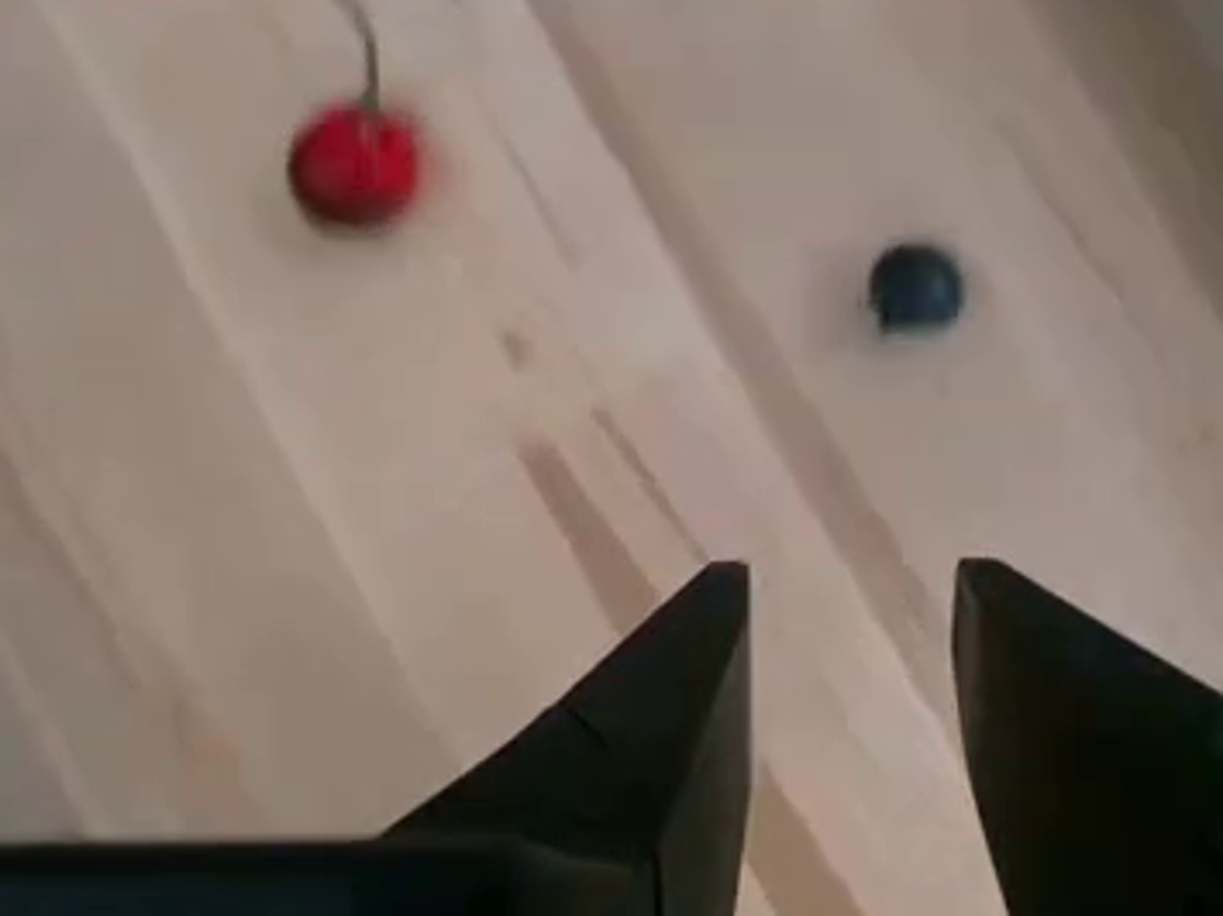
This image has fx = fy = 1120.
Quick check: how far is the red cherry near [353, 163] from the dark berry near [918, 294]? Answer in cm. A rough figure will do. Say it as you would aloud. Ten centimetres.
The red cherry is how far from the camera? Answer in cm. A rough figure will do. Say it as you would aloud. Nineteen centimetres.
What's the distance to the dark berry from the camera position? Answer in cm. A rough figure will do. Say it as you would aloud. Seventeen centimetres.
